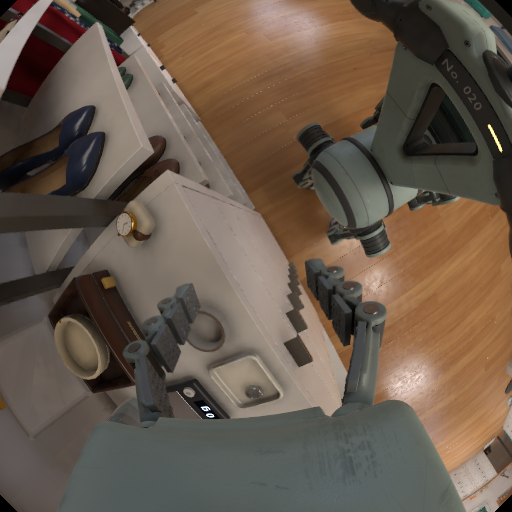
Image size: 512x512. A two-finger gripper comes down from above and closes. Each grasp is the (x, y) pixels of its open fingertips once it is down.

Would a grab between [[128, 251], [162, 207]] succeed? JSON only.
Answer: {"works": true}

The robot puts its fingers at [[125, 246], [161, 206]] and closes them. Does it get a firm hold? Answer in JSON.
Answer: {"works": true}

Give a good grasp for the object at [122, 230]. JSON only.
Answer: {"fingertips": [[139, 254], [140, 193]]}

